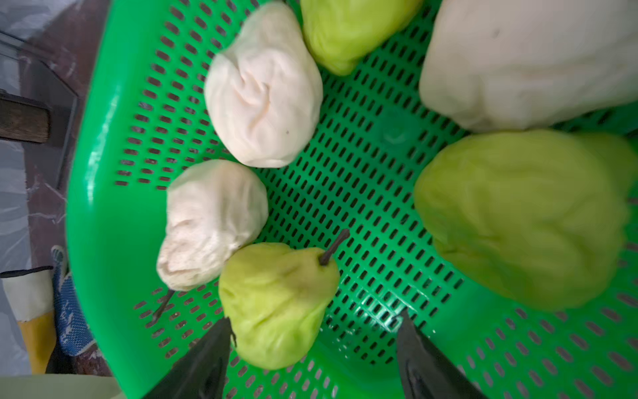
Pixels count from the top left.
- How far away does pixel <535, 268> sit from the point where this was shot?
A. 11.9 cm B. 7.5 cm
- B
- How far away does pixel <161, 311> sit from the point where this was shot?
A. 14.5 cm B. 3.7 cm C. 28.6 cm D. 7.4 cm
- A
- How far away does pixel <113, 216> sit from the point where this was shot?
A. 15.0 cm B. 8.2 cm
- A
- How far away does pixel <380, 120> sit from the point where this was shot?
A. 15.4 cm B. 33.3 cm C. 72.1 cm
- A
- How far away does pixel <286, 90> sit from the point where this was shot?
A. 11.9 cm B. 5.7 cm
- A
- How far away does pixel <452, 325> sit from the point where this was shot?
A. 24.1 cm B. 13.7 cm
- B
